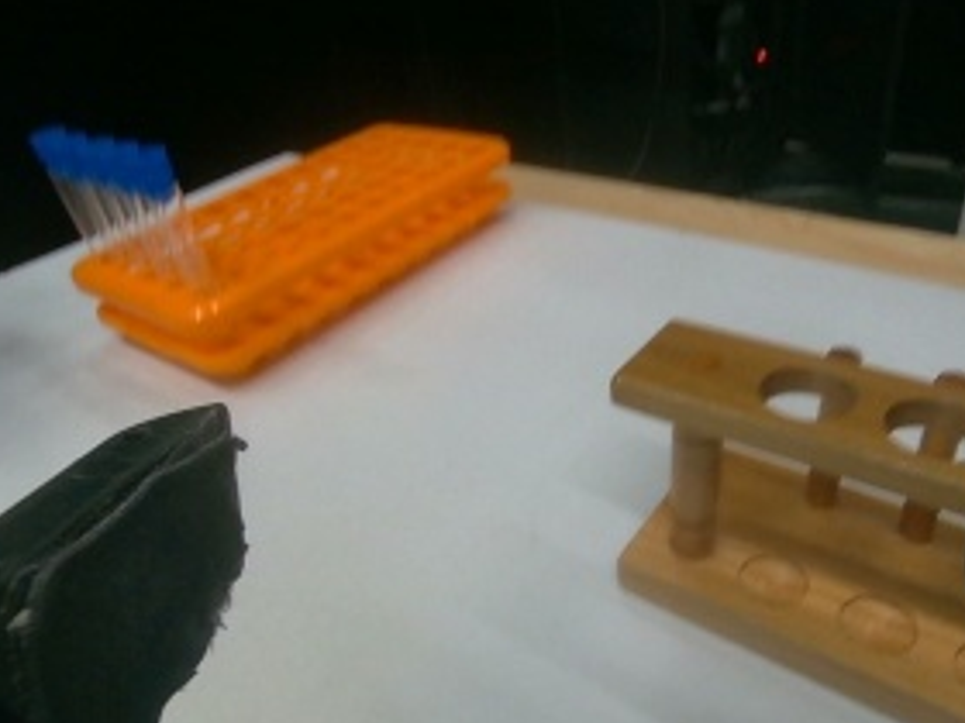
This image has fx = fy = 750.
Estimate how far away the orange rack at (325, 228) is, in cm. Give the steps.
Real size ~ 24.5 cm
Opposite edges: (126, 334), (508, 158)
Size in the image = sqrt((508 - 126)**2 + (334 - 158)**2) = 421 px
Distance from the camera = focal length * real size / size in the image = 750 * 24.5 / 421 = 43.6 cm
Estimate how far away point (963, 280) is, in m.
0.411
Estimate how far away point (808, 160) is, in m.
2.126
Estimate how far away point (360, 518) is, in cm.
28.6
